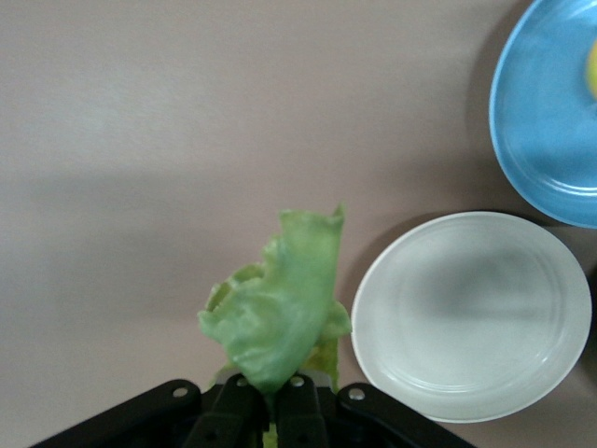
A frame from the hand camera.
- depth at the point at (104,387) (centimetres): 37.3
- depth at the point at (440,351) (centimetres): 33.2
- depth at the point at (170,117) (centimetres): 30.3
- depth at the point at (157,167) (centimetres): 31.4
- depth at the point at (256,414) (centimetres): 11.1
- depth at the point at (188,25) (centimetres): 28.4
